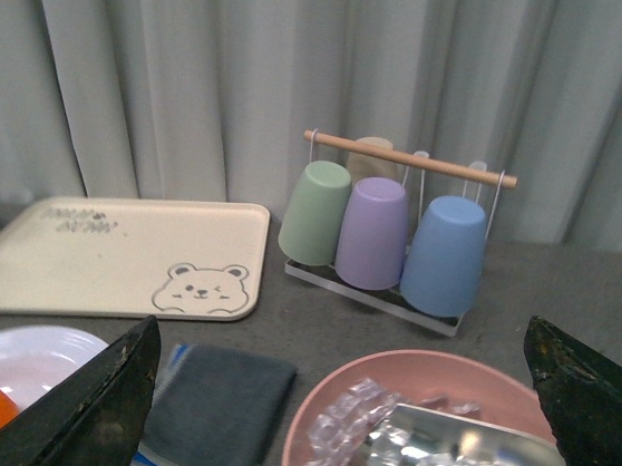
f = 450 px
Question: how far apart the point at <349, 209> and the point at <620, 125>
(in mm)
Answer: About 446 mm.

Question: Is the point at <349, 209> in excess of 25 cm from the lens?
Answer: Yes.

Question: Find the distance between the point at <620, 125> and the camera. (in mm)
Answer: I'd say 634 mm.

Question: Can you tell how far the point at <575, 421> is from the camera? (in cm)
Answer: Its depth is about 9 cm.

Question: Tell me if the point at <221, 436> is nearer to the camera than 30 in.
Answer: Yes.

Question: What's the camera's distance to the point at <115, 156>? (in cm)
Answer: The point at <115, 156> sits about 67 cm away.

